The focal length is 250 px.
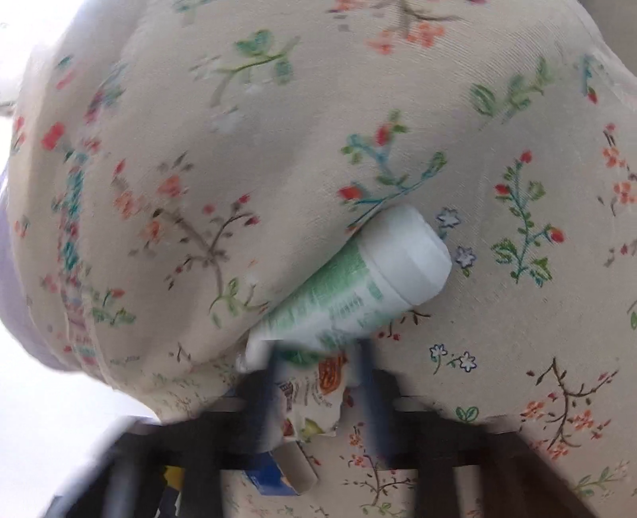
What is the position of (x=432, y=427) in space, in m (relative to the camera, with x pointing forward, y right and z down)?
(0.060, 0.035, 0.049)

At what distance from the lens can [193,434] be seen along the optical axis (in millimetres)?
57

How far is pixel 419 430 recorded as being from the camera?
0.060 metres

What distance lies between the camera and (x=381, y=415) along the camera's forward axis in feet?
0.240

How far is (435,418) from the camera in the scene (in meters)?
0.063

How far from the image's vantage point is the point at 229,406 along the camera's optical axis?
7.4cm

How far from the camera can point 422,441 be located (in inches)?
2.20

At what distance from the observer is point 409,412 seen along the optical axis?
0.229 ft

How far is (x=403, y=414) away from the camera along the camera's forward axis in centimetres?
7.0

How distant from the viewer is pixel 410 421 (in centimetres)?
6.6
